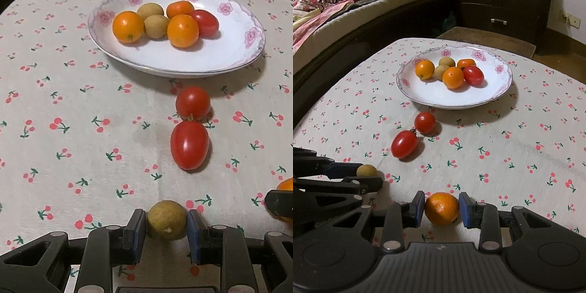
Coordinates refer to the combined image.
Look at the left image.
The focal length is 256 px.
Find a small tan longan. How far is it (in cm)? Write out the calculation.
Location: (167, 219)
Edges: (166, 240), (167, 200)
Apparent size = √((167 - 166)² + (240 - 200)²) = 40 px
Real size ≈ 2.5 cm
Depth = focal length · real size / apparent size = 256 · 2.5 / 40 = 16.0 cm
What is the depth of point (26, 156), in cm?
19.0
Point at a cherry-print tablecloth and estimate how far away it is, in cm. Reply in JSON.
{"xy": [32, 139], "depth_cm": 19.8}
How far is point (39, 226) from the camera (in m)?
0.17
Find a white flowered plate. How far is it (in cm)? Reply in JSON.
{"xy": [175, 72], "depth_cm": 19.6}
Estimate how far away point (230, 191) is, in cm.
19.2
